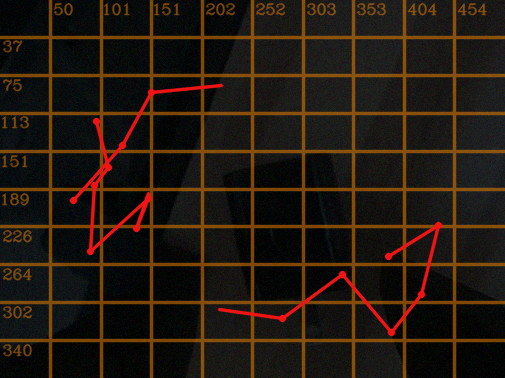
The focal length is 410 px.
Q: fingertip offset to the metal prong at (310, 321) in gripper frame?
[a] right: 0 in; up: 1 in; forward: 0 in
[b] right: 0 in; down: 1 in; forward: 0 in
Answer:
[b]
